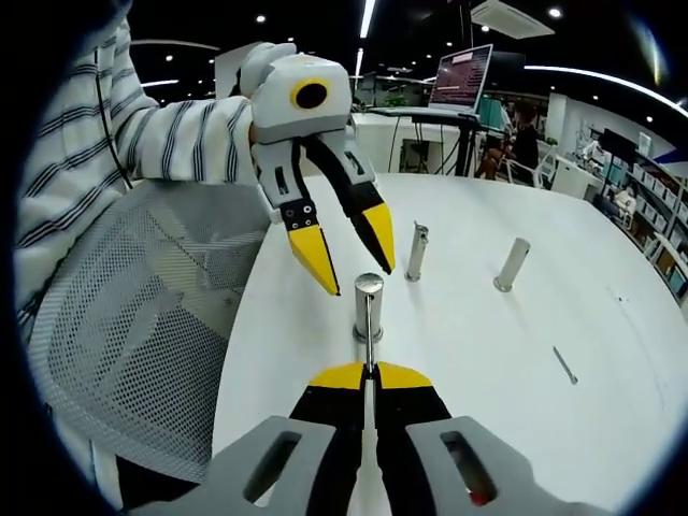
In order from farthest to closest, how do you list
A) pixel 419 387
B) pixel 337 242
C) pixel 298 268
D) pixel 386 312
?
pixel 337 242 → pixel 298 268 → pixel 386 312 → pixel 419 387

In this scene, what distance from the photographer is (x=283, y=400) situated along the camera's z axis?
14.5cm

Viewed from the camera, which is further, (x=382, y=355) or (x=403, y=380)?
(x=382, y=355)

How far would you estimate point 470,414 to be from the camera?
0.431 ft

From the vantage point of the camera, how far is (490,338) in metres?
0.185

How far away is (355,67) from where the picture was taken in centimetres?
385.9

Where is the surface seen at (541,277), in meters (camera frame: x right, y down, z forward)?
(0.258, 0.021, 0.246)

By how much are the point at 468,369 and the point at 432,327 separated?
2.09 inches

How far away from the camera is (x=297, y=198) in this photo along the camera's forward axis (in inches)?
5.77

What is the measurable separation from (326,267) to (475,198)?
42.7 centimetres

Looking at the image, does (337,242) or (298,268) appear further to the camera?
(337,242)

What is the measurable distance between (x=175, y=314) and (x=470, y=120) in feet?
2.269

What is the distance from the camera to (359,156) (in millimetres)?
170

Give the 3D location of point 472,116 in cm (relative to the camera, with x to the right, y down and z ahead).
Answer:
(28.7, -36.8, 43.4)

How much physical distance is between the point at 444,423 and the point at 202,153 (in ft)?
0.996

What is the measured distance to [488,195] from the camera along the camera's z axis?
46.0 cm

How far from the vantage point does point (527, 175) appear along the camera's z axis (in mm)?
1572
